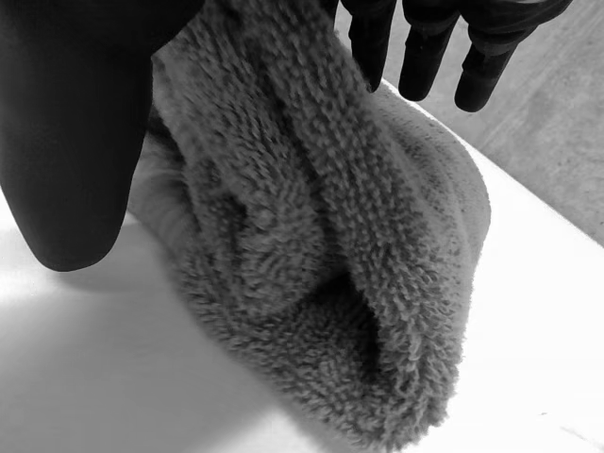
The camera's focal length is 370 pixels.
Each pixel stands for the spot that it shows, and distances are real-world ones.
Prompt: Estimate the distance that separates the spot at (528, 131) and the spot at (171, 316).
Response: 63 cm

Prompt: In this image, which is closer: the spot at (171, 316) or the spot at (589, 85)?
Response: the spot at (171, 316)

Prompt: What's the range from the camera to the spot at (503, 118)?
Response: 61 cm

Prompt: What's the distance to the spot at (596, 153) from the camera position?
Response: 54 cm

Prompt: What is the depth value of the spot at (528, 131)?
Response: 59 cm

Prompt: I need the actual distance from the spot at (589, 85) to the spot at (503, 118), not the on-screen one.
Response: 12 cm

